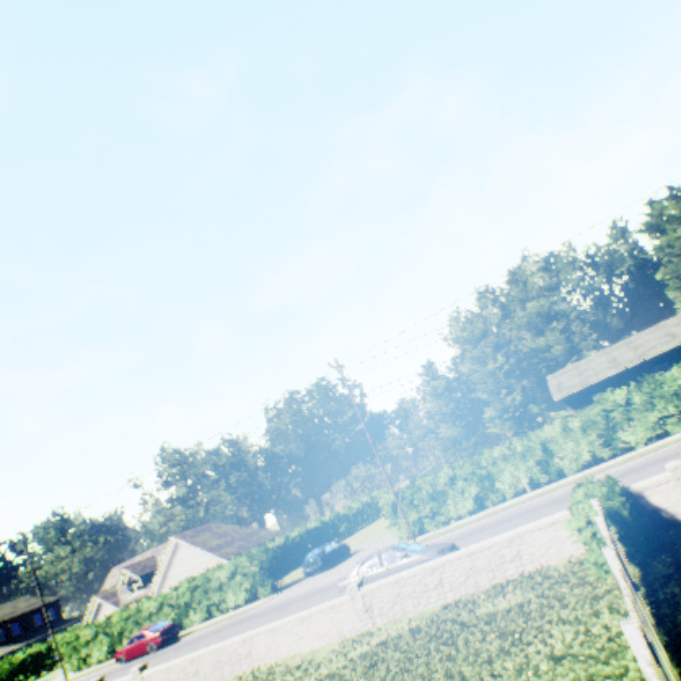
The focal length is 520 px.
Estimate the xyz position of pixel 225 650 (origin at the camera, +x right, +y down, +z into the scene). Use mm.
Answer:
(-3996, 10982, 17748)

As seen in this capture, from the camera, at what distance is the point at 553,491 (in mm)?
25181

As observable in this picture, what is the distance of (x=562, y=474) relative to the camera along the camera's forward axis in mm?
30115

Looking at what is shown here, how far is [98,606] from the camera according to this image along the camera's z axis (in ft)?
183

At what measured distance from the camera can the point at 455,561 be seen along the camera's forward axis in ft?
47.7

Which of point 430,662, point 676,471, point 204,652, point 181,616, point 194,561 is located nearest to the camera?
point 430,662

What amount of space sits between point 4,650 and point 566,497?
7516 cm

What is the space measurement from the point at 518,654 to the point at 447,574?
25.9 feet

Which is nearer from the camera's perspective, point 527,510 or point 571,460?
point 527,510

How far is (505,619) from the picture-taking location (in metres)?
9.43

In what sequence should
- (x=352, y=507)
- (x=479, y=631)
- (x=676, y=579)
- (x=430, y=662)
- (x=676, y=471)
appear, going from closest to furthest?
1. (x=676, y=579)
2. (x=430, y=662)
3. (x=479, y=631)
4. (x=676, y=471)
5. (x=352, y=507)

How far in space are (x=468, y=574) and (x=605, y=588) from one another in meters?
6.37

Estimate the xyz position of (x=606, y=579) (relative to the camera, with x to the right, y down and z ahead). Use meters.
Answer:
(5.16, 4.65, 9.31)

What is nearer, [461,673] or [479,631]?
[461,673]

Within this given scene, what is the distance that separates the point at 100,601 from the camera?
55818mm

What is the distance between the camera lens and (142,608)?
40.0m

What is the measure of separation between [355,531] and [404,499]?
105 feet

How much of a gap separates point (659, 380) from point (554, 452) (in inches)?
262

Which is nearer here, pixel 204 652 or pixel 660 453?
pixel 204 652

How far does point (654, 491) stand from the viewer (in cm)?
1250

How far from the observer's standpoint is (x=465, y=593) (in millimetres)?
14330

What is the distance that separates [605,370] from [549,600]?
35173 millimetres

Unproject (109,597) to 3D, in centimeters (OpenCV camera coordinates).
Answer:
(-2442, 2772, 5553)
